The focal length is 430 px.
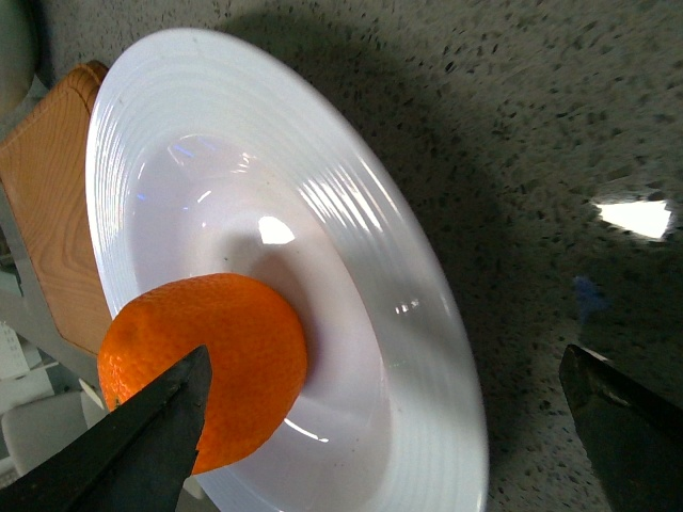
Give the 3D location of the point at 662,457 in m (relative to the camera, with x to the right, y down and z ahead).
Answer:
(0.056, 0.034, 0.074)

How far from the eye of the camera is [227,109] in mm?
118

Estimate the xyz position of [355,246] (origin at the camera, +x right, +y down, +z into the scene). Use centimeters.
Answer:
(0.3, -0.3, 10.1)

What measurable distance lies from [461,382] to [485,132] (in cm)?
6.1

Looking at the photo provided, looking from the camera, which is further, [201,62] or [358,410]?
[358,410]

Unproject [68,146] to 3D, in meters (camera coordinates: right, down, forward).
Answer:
(-0.179, -0.076, 0.276)

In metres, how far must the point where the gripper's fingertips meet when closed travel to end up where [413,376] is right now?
0.012

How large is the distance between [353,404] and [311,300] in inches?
1.73

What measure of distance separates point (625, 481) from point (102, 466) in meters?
0.094

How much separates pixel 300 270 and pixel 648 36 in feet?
0.388

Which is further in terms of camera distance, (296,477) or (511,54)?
(296,477)

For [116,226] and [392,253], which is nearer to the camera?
[392,253]

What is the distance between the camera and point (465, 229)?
118 mm

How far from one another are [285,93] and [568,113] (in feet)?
0.208

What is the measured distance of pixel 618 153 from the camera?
8.9 centimetres

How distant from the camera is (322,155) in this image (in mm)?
98

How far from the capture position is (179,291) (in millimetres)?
155

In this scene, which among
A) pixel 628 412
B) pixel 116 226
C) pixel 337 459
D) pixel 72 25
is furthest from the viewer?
pixel 72 25

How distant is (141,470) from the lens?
0.239 feet

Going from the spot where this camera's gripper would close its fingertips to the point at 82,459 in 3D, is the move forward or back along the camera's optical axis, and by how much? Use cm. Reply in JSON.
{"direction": "back", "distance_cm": 3.5}

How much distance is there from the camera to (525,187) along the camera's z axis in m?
0.104

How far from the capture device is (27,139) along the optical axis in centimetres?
34.0

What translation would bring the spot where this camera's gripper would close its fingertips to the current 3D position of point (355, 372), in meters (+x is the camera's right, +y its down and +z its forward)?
(-0.003, 0.019, 0.057)

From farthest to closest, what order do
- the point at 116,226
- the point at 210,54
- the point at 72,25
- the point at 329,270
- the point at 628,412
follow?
the point at 72,25, the point at 116,226, the point at 329,270, the point at 210,54, the point at 628,412

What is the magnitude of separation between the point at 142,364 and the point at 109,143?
9.7 cm

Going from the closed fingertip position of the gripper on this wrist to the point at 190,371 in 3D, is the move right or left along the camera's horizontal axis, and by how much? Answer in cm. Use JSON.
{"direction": "left", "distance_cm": 4.0}

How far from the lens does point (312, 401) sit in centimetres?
18.1
